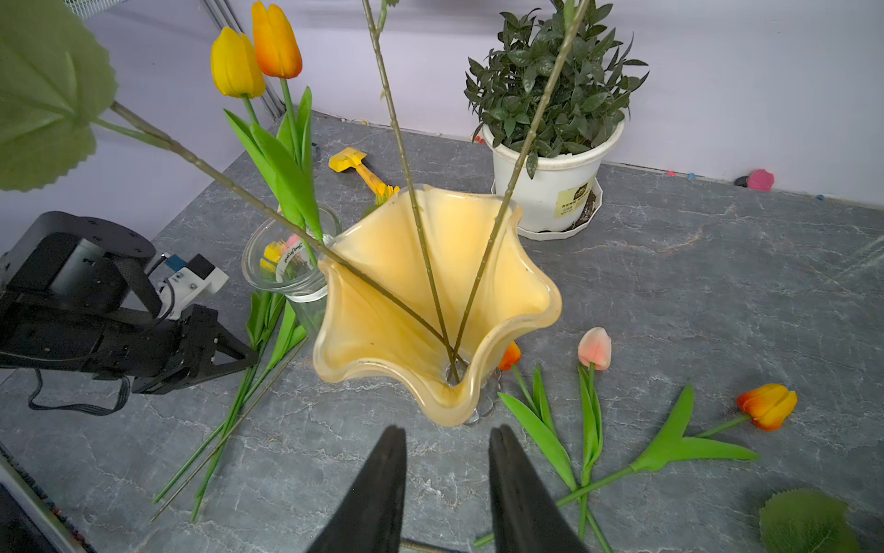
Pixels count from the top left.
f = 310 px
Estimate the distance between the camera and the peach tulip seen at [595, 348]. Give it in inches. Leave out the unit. 13.5
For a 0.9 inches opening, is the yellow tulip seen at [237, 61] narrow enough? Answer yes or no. no
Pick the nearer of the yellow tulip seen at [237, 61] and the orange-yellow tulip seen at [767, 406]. yellow tulip
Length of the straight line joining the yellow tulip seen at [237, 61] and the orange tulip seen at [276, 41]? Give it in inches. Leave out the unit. 1.4
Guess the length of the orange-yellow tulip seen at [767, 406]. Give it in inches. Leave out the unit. 1.7
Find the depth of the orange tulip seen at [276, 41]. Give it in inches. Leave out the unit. 8.9
